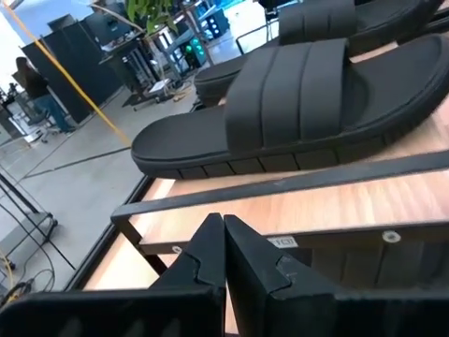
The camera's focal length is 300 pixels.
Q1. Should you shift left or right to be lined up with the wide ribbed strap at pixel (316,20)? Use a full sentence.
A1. To center on the wide ribbed strap at pixel (316,20), the arm must translate right.

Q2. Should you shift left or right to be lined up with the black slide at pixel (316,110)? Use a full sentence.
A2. To center on the black slide at pixel (316,110), the arm must translate right.

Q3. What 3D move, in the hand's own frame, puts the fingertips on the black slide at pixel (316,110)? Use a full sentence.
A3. The fingertips will meet the black slide at pixel (316,110) after a gripper-frame move of 0.062 meters to the right, 0.028 meters up and 0.086 meters forward.

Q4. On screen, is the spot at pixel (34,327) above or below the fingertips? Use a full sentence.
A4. The spot at pixel (34,327) appears below the fingertips in the frame.

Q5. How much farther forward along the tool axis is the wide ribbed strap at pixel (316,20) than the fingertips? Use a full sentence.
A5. The gripper's remaining advance to be level with the wide ribbed strap at pixel (316,20) is 0.236 meters.

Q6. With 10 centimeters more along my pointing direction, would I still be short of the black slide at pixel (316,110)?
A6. no

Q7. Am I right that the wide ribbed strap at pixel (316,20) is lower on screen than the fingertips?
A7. No.

